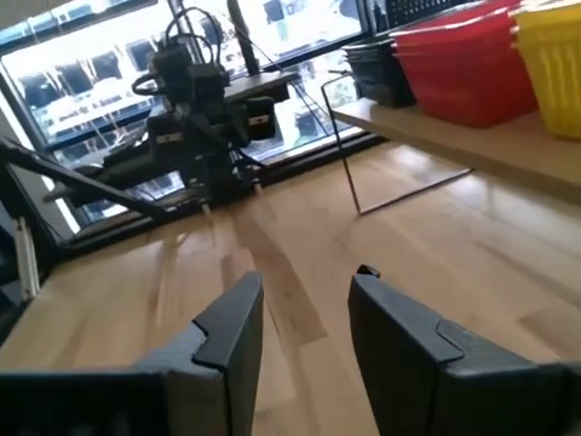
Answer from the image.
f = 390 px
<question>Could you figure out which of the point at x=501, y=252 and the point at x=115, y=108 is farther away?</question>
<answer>the point at x=115, y=108</answer>
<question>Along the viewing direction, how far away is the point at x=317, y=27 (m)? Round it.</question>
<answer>approx. 3.6 m</answer>
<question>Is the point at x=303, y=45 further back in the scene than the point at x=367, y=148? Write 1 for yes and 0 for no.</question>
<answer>1</answer>
